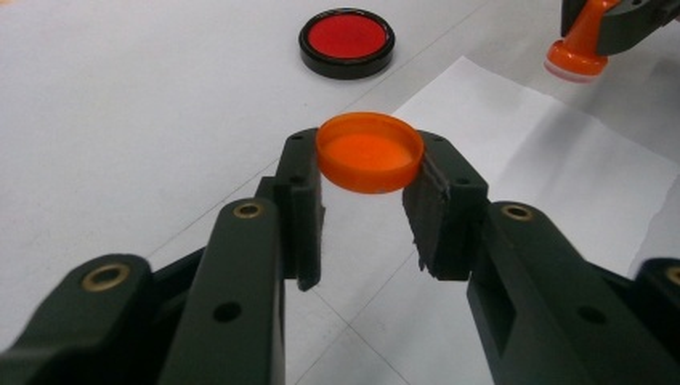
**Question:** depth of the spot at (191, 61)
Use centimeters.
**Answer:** 25.3 cm

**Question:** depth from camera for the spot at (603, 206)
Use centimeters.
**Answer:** 18.5 cm

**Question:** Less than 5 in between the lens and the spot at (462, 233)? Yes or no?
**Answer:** yes

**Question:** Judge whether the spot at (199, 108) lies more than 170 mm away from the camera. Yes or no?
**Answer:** yes

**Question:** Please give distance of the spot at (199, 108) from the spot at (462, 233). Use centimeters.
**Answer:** 19.6 cm

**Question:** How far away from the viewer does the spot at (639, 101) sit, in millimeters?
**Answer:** 230 mm

